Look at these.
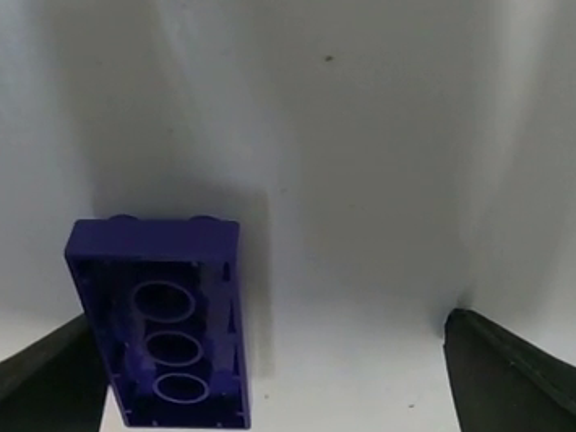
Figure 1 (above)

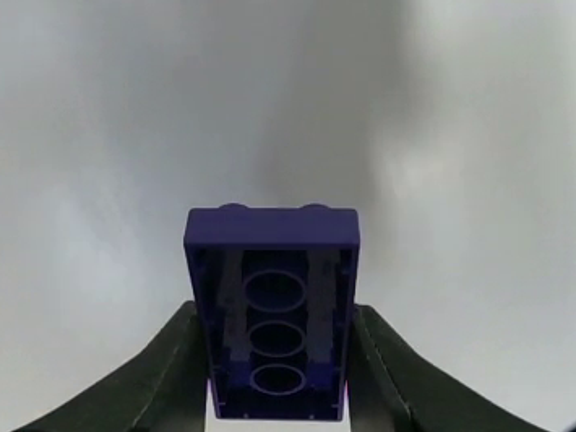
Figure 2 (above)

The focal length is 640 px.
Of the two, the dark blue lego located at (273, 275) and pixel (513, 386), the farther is pixel (513, 386).
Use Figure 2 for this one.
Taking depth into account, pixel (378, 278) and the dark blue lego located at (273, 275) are 7.6cm apart.
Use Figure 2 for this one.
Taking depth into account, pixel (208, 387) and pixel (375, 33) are 9.7cm apart.
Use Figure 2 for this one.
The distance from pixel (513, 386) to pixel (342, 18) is 12.9cm.
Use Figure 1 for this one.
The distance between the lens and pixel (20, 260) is 13.5cm.
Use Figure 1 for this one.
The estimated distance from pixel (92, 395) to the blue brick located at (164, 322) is 2.3cm.
